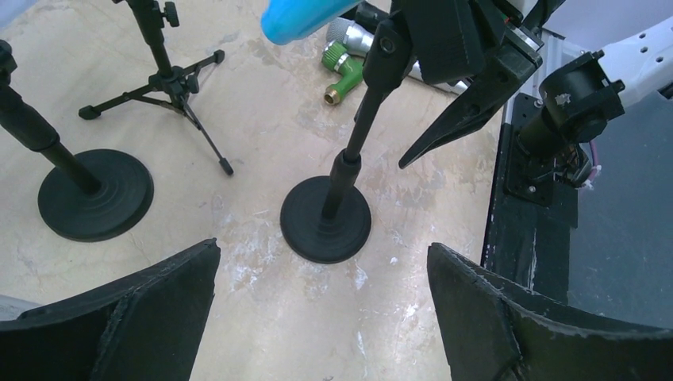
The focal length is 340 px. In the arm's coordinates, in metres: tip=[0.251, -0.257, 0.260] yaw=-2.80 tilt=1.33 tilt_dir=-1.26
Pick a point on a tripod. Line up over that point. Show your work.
Tripod: pixel (174, 81)
Where the gripper would land: (301, 322)
Error right in the picture: about -0.163 m
Error up in the picture: about 0.244 m
Picture right, in the arm's axes = (cos(yaw), sin(yaw)) = (cos(-2.80), sin(-2.80)) = (-0.942, -0.335)
Picture up, in the arm's axes = (-sin(yaw), cos(yaw)) = (0.335, -0.942)
Move = error right * picture right + error up * picture up = -0.163 * (-0.942, -0.335) + 0.244 * (0.335, -0.942) = (0.235, -0.175) m
Goal = tip + move = (0.251, -0.257) + (0.235, -0.175) = (0.486, -0.432) m
Distance to move = sqrt(0.235^2 + (-0.175)^2) = 0.293 m
Lined up before the move (within 0.02 m)? 0.293 >= 0.02, so no
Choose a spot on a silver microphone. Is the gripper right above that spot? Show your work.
Silver microphone: pixel (347, 32)
Where the gripper would land: (301, 322)
Error right in the picture: about 0.041 m
Error up in the picture: about 0.402 m
Picture right, in the arm's axes = (cos(yaw), sin(yaw)) = (cos(-2.80), sin(-2.80)) = (-0.942, -0.335)
Picture up, in the arm's axes = (-sin(yaw), cos(yaw)) = (0.335, -0.942)
Move = error right * picture right + error up * picture up = 0.041 * (-0.942, -0.335) + 0.402 * (0.335, -0.942) = (0.096, -0.392) m
Goal = tip + move = (0.251, -0.257) + (0.096, -0.392) = (0.347, -0.649) m
Distance to move = sqrt(0.096^2 + (-0.392)^2) = 0.404 m
Lined up (within 0.02 m)? 0.404 >= 0.02, so no
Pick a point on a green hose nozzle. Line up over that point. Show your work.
Green hose nozzle: pixel (340, 63)
Where the gripper would land: (301, 322)
Error right in the picture: about 0.034 m
Error up in the picture: about 0.357 m
Picture right, in the arm's axes = (cos(yaw), sin(yaw)) = (cos(-2.80), sin(-2.80)) = (-0.942, -0.335)
Picture up, in the arm's axes = (-sin(yaw), cos(yaw)) = (0.335, -0.942)
Move = error right * picture right + error up * picture up = 0.034 * (-0.942, -0.335) + 0.357 * (0.335, -0.942) = (0.088, -0.348) m
Goal = tip + move = (0.251, -0.257) + (0.088, -0.348) = (0.339, -0.605) m
Distance to move = sqrt(0.088^2 + (-0.348)^2) = 0.359 m
Lined up before the move (within 0.02 m)? 0.359 >= 0.02, so no
